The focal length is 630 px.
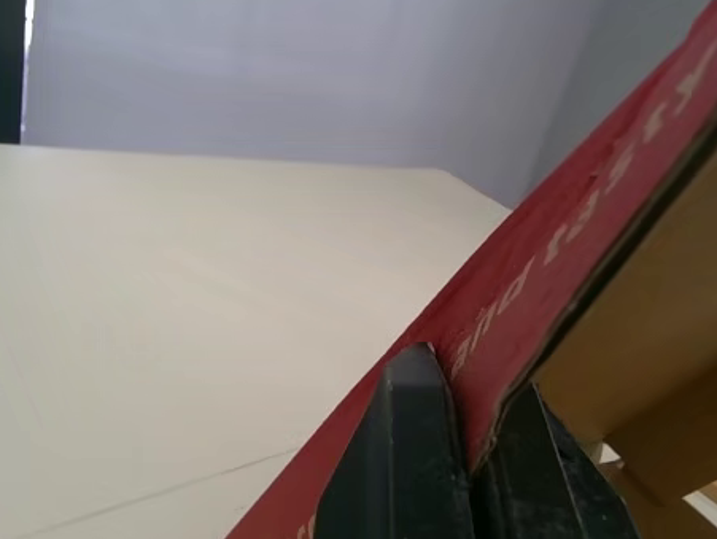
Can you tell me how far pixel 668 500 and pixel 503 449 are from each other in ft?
0.834

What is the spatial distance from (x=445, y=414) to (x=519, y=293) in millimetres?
17

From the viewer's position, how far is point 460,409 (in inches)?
2.82

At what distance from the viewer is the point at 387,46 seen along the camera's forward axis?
2.721 feet

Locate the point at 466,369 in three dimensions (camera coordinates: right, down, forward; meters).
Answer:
(0.013, 0.012, 0.075)

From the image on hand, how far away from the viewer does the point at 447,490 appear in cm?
6.0

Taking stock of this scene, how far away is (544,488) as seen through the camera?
0.203ft

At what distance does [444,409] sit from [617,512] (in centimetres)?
2.1

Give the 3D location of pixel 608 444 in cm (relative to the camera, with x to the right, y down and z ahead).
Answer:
(11.7, 8.2, 28.4)

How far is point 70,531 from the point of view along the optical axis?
0.237 m

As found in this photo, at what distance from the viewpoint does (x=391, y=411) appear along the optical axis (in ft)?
0.228

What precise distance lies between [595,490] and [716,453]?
239mm

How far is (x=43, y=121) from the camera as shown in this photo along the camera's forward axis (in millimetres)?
673

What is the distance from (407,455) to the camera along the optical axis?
0.209 ft

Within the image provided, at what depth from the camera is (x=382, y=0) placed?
2.648 ft

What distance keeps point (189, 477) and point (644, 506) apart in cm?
20.8

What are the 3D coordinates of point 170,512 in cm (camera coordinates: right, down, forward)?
(-7.7, 10.0, 25.6)
